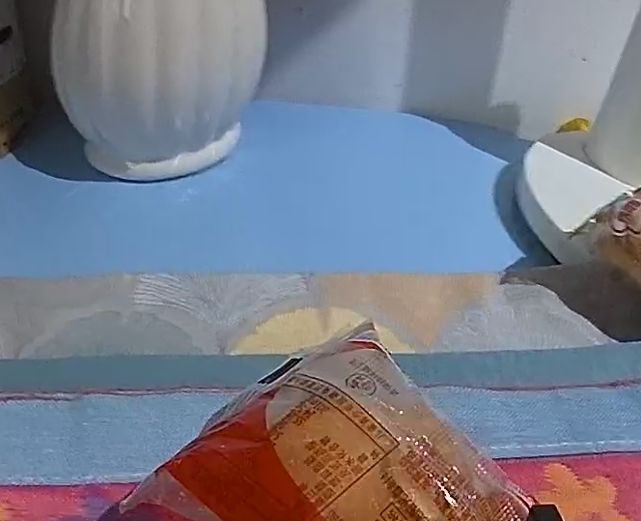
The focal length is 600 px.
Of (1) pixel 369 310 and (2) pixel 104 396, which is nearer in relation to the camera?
(2) pixel 104 396

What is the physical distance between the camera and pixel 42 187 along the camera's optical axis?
0.247 metres

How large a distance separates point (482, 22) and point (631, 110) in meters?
0.094

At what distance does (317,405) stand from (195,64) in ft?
0.518

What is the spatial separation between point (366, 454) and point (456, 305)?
0.107 meters

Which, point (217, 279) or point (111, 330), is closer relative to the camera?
point (111, 330)

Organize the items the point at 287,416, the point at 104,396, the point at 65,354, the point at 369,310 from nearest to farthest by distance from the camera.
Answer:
1. the point at 287,416
2. the point at 104,396
3. the point at 65,354
4. the point at 369,310

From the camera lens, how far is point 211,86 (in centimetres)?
22.5

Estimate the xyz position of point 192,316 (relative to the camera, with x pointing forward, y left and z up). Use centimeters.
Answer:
(18.5, 4.1, -1.7)

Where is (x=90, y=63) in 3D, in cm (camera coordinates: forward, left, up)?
(20.6, 8.8, 7.7)

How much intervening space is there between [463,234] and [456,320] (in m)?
0.056

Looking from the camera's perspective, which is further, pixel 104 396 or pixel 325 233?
pixel 325 233

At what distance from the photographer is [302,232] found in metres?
0.227

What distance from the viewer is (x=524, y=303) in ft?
0.637

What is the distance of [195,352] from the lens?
173mm

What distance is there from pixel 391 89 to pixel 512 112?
2.74 inches

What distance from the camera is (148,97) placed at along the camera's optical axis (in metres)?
0.215

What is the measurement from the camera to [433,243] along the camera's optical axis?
0.742ft

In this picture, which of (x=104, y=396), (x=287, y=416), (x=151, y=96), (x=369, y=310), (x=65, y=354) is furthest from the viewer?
(x=151, y=96)

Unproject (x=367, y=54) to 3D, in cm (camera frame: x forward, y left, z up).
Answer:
(30.5, -2.2, 11.1)

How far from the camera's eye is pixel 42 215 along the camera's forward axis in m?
0.230

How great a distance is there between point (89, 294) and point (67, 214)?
0.187ft

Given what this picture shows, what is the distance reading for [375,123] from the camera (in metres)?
0.311
